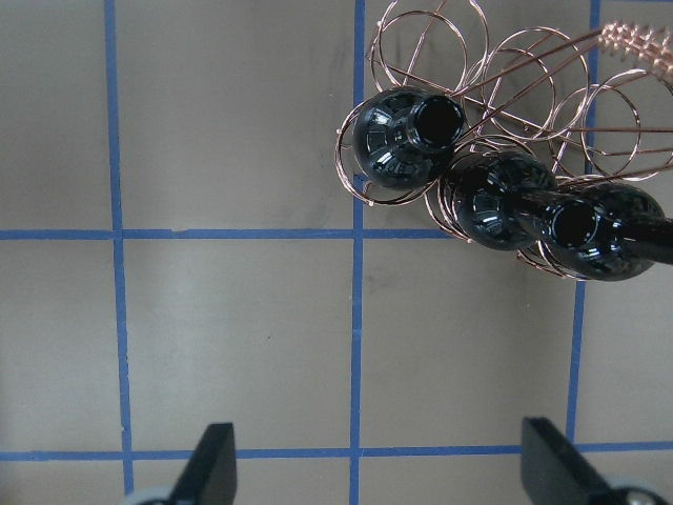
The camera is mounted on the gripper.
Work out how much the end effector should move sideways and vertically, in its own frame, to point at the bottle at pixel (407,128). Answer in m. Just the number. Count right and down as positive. [0.023, -0.110]
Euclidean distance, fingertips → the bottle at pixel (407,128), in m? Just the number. 0.153
